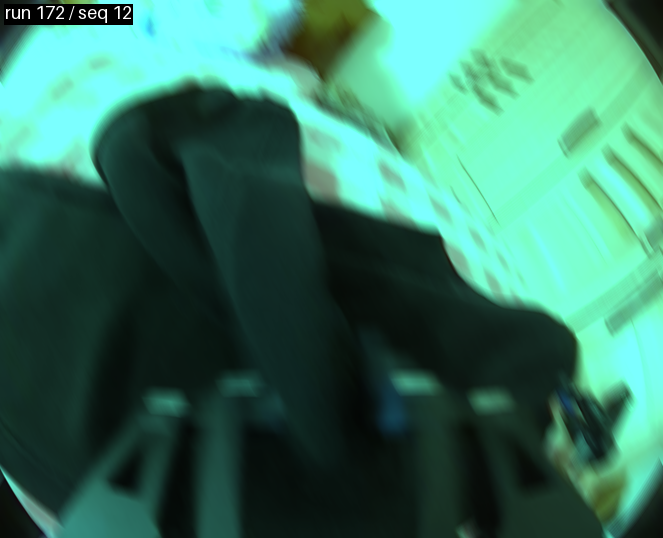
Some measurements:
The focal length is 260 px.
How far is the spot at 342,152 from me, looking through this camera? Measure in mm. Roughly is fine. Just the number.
333

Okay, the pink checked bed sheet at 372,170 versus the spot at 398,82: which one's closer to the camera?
pink checked bed sheet at 372,170

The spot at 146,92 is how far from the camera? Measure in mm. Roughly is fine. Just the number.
213

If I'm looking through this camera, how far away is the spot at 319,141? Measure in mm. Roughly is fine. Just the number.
320

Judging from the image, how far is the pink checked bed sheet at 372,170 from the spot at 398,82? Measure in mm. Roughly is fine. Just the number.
1503

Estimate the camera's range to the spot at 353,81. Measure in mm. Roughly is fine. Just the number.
1331

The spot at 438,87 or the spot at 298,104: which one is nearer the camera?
spot at 298,104

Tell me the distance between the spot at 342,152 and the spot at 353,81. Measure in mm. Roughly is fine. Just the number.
1474

